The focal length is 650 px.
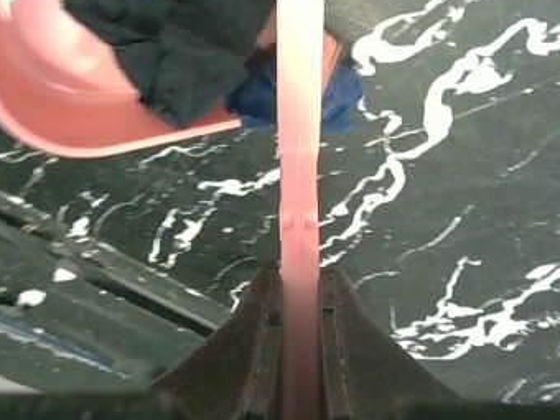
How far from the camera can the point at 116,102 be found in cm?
25.7

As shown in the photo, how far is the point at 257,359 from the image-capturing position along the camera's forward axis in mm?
91

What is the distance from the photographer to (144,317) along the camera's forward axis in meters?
0.40

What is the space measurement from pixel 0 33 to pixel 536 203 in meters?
0.26

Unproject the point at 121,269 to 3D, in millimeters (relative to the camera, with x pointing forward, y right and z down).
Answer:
(370, -89, 33)

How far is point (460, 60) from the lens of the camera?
271 mm

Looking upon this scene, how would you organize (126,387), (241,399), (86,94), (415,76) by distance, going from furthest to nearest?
(126,387)
(415,76)
(86,94)
(241,399)

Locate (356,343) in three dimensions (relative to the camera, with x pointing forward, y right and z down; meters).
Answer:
(0.097, 0.012, 0.020)

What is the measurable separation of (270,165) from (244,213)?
0.115ft

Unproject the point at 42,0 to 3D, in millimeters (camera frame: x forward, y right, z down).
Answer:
(229, -84, -74)

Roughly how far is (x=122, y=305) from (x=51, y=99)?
0.18 m

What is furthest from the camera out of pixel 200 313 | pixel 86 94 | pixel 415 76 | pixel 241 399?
pixel 200 313

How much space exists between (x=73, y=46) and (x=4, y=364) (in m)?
0.27

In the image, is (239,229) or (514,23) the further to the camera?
(239,229)

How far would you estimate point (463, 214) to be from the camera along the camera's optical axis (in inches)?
13.09

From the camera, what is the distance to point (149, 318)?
1.314 feet

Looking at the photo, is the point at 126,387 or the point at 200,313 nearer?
the point at 200,313

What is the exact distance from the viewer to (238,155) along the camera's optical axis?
0.31 metres

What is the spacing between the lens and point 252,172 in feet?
1.04

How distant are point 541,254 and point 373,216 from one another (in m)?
0.10

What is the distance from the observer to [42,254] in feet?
1.19

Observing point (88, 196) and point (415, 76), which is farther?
point (88, 196)

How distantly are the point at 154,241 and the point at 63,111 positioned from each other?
117 millimetres
